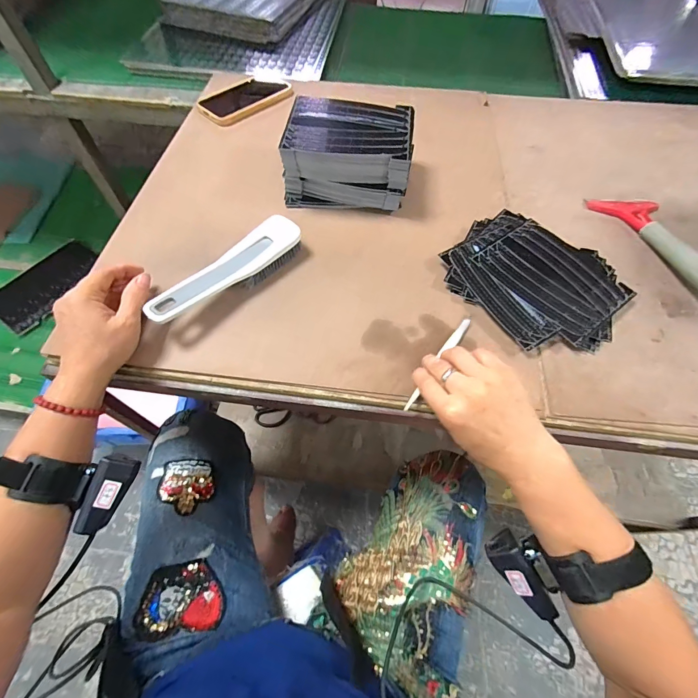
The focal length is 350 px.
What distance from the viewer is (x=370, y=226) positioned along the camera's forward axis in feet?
1.600

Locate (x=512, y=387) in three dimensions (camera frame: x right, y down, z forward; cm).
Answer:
(13.9, 3.3, 29.8)

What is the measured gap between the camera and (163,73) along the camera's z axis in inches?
29.28

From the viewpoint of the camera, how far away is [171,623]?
1.372 feet

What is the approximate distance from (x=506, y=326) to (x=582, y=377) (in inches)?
3.78

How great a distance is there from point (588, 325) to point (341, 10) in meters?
1.041

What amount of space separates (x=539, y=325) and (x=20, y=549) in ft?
1.752

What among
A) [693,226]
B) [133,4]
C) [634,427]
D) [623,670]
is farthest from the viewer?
[133,4]

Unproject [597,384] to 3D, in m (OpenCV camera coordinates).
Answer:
(0.267, 0.039, 0.378)

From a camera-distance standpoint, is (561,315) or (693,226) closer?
(561,315)

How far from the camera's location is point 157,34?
0.862m

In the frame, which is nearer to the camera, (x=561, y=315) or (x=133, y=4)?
(x=561, y=315)

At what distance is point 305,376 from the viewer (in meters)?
0.366

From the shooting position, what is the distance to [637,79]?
691 millimetres

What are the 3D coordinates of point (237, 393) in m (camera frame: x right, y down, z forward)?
(-0.120, 0.047, 0.378)

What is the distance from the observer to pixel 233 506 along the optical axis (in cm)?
52.2

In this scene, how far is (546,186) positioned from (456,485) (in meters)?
0.477

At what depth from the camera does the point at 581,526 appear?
275 millimetres

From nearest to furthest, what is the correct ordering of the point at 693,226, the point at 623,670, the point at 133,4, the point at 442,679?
the point at 623,670
the point at 442,679
the point at 693,226
the point at 133,4

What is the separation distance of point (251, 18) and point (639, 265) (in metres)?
0.930

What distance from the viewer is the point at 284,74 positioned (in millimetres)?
717

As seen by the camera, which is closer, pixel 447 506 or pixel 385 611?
pixel 385 611

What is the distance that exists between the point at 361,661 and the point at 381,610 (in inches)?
2.28
